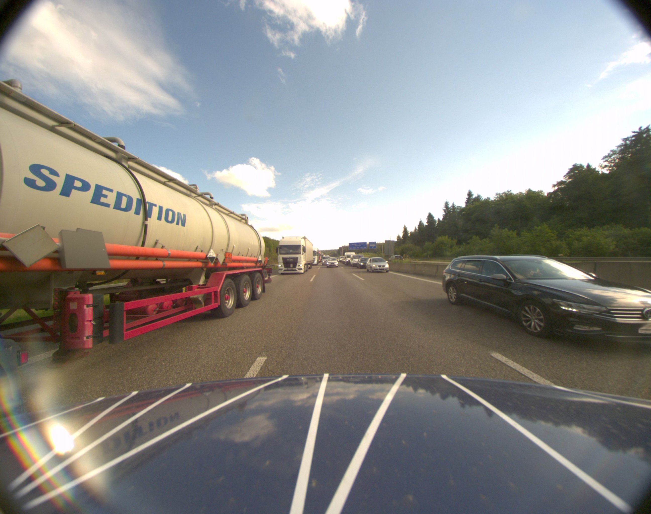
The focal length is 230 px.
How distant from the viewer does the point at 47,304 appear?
2.85m

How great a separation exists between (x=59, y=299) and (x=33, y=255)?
3.71ft

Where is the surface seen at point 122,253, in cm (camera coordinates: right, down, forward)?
(-307, -9, 343)

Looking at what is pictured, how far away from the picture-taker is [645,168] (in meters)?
44.1

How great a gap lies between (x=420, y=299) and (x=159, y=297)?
27.9 feet

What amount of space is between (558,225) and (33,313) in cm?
7860

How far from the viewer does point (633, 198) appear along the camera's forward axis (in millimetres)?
45786

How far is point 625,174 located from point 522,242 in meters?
34.4

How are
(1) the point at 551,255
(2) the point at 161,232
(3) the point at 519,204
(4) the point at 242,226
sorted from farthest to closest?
(3) the point at 519,204, (1) the point at 551,255, (4) the point at 242,226, (2) the point at 161,232

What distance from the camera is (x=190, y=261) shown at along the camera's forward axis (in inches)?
185

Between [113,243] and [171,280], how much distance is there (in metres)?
2.11

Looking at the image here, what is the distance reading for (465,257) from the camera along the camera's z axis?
42.0 meters

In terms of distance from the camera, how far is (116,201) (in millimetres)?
3313

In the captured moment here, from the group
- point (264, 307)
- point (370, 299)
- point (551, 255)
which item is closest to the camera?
point (264, 307)

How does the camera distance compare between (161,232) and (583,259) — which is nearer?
(161,232)

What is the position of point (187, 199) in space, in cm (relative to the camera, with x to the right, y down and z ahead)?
(-358, -154, 590)

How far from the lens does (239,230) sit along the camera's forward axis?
8.10 metres

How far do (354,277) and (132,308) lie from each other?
47.5 ft

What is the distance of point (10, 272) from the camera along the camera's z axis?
7.73ft

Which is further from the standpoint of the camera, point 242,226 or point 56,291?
point 242,226

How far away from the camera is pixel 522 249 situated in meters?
34.4

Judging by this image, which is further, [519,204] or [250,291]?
[519,204]

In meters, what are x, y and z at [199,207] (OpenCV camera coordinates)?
(-3.59, -1.48, 6.47)
